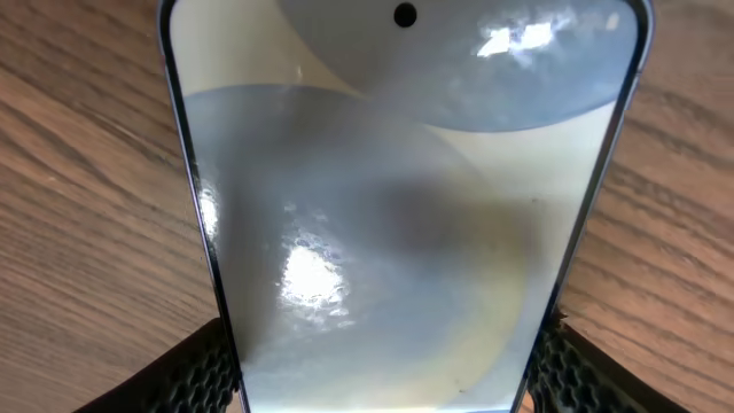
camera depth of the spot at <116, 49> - 7 cm
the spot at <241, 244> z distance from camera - 7 cm
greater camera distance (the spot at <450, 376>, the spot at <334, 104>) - The spot at <450, 376>
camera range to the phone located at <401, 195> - 7 cm
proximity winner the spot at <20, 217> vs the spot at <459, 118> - The spot at <459, 118>
